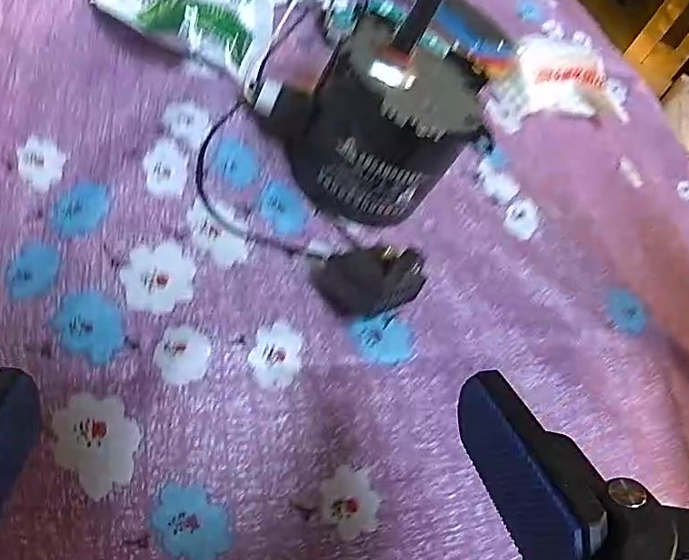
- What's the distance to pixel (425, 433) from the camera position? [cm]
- 17.2 centimeters
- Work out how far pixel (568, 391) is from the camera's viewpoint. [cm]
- 20.9 centimeters
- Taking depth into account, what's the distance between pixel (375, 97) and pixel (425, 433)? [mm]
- 107 millimeters
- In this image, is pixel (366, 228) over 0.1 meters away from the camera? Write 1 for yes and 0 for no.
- 1
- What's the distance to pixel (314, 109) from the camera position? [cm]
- 19.3 centimeters
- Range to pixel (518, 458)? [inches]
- 3.6 inches
